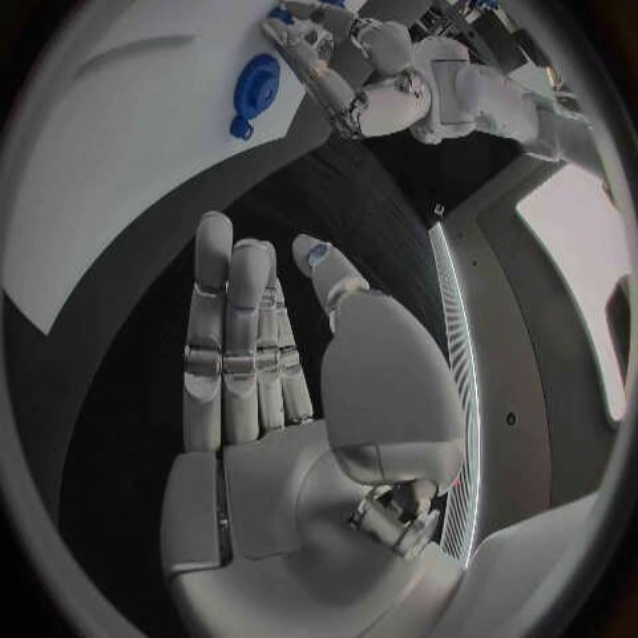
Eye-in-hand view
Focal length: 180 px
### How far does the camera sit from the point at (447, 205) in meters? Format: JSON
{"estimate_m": 2.1}

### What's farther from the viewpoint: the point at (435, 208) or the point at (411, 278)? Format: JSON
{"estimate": "point at (435, 208)"}

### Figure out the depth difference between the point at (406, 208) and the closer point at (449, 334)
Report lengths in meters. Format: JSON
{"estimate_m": 0.4}

